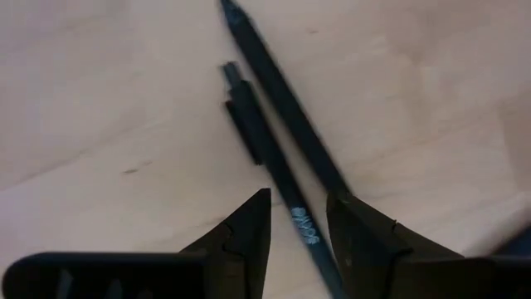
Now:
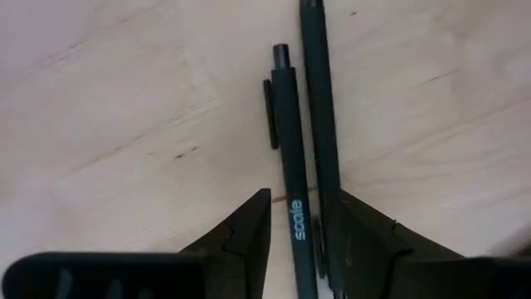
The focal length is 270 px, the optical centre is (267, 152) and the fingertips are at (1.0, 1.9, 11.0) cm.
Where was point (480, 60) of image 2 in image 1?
[434, 81]
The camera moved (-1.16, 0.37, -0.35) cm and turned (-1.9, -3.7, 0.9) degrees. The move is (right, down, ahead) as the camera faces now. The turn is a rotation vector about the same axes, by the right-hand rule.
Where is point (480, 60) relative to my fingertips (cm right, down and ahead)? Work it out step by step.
Match in image 1: (434, 81)
Lens distortion: small, but the parallax is too slight for a reliable depth
Estimated depth ~ 11.3 cm
Right of the camera ~ 9.1 cm
Down from the camera ~ -3.9 cm
From the fingertips = (right, down, depth) - fingertips = (9.1, -3.9, 11.3) - (1.0, 1.9, 11.0) = (8.1, -5.8, 0.3) cm
Is that point where the fingertips would close? no
